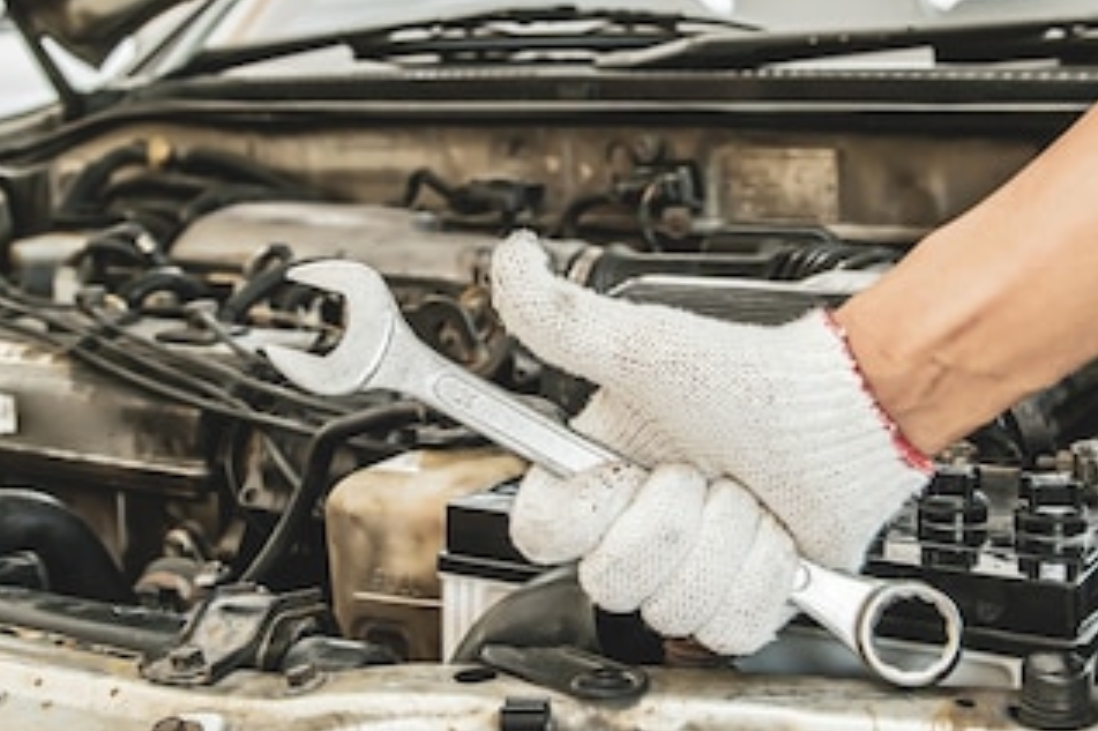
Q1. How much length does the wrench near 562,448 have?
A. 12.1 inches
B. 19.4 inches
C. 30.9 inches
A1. A.

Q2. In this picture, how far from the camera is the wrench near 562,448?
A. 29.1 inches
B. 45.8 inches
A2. B.

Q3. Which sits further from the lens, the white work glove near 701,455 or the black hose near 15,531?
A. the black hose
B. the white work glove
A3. A.

